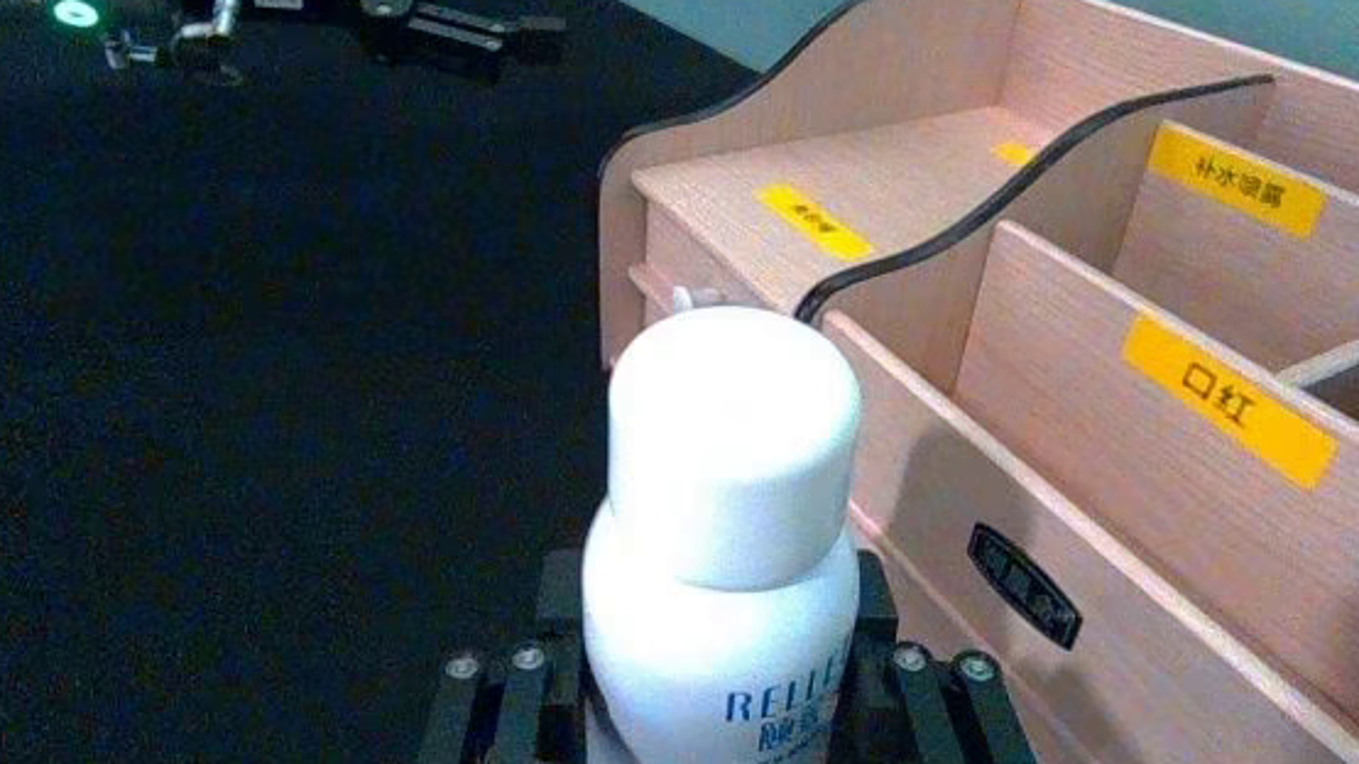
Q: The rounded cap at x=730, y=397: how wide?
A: 3.1 centimeters
